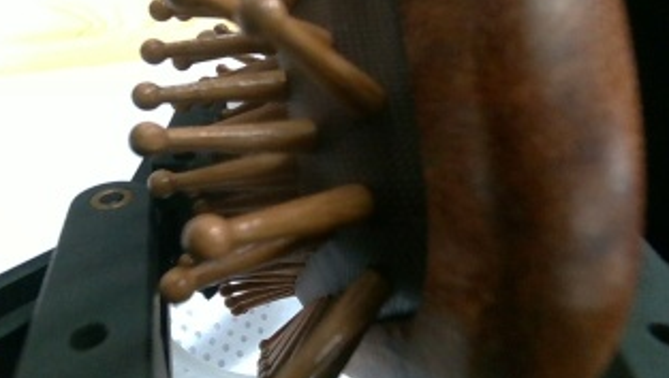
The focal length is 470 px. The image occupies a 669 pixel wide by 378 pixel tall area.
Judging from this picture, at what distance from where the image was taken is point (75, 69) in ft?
0.90

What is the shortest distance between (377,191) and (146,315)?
0.119 feet

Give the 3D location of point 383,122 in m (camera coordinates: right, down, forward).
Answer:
(0.007, -0.009, 0.067)

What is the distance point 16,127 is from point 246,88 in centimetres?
20.8

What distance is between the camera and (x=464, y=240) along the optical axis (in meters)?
0.06

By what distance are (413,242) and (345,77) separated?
0.03 meters

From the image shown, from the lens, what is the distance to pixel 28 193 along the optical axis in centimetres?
21.4

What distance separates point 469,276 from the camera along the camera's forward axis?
56 millimetres

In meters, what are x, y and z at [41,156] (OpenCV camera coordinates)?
(-0.153, -0.017, 0.227)

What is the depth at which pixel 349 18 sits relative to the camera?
0.07 metres

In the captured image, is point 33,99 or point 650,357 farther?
point 33,99

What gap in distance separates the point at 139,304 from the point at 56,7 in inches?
12.60

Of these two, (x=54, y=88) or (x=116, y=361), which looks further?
(x=54, y=88)

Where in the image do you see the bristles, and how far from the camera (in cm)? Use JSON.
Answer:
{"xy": [246, 137], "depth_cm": 7.8}

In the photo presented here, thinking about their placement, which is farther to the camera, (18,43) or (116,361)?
(18,43)

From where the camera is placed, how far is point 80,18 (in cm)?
30.3

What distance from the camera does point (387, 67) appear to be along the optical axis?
6.4 centimetres

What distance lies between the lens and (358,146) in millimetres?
72
